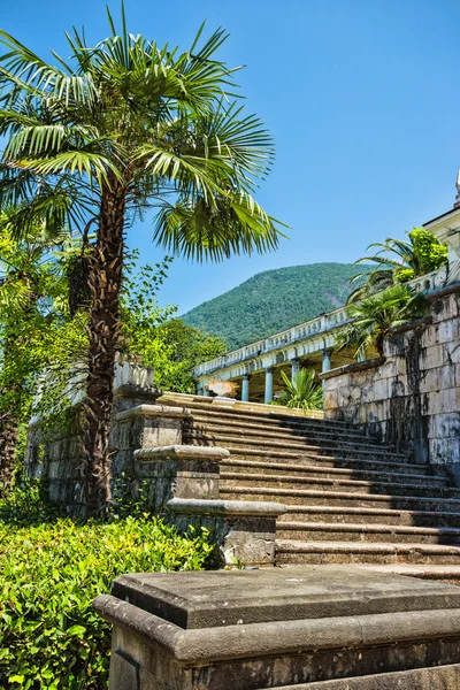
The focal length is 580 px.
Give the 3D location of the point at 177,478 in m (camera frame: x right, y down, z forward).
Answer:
(-0.49, 1.25, 5.43)

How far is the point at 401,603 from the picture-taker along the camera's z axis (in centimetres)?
262

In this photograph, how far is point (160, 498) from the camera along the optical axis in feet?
18.7

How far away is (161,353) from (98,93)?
4.55 meters

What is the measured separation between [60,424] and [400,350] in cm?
558

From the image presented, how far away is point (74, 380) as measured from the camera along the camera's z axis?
9680mm

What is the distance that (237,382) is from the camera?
34.8m

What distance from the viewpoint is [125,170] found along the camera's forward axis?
707cm

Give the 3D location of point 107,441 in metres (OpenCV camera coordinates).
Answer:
(-1.39, 1.09, 6.62)

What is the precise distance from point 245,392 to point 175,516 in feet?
87.9

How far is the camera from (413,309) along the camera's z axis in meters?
11.3

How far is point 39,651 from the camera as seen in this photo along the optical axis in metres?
3.05

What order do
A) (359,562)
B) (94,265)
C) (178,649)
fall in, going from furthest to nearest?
1. (94,265)
2. (359,562)
3. (178,649)

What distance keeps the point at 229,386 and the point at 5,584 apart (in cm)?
2494

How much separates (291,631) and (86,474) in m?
4.68

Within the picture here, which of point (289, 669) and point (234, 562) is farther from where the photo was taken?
point (234, 562)

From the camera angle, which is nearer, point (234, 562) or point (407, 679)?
point (407, 679)

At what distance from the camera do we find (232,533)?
14.8ft

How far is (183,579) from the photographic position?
2.90 metres

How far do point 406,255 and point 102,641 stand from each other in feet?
91.5

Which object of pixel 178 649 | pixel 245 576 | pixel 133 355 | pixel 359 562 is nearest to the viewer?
pixel 178 649

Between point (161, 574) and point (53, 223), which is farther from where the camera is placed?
point (53, 223)

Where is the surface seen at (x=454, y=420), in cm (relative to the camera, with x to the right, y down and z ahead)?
(317, 106, 822)
